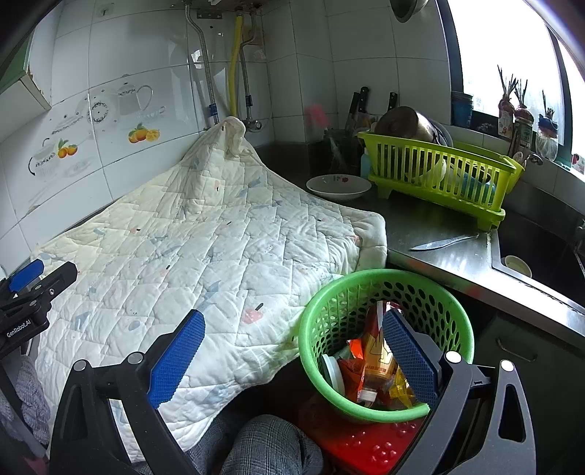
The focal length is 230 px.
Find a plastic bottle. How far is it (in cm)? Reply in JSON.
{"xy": [377, 362], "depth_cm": 30.7}
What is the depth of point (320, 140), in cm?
77.5
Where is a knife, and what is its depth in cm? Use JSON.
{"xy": [442, 243], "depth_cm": 38.4}
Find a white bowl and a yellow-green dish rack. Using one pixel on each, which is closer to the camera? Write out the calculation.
White bowl: at (338, 186), depth ≈ 65.4 cm
Yellow-green dish rack: at (439, 175), depth ≈ 43.3 cm
Depths: 43.3 < 65.4
Closer: yellow-green dish rack
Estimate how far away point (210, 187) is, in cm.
58.0
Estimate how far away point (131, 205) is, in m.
0.509
